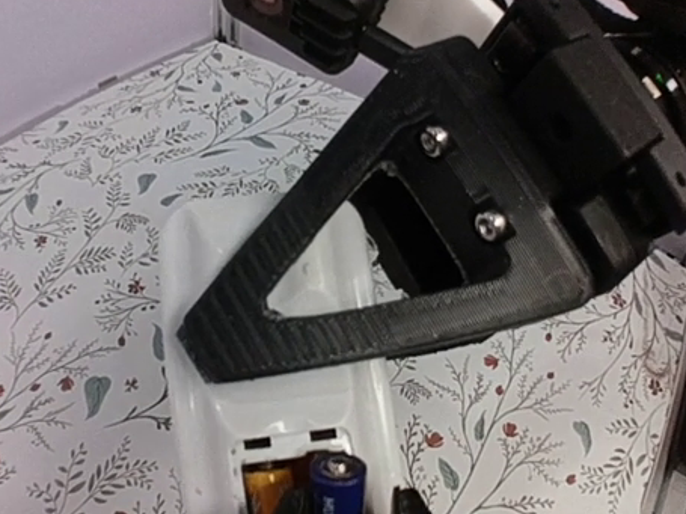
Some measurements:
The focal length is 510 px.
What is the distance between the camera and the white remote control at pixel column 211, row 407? approx. 9.8 cm
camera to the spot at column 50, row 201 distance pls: approx. 43.9 cm
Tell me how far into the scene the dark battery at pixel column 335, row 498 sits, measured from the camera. approx. 8.5 cm
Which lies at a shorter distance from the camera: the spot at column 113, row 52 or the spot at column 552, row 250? the spot at column 552, row 250
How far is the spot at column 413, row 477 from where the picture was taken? approx. 30.5 cm
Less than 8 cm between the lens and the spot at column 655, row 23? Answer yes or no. no
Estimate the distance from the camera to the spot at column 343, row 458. approx. 9.0 cm
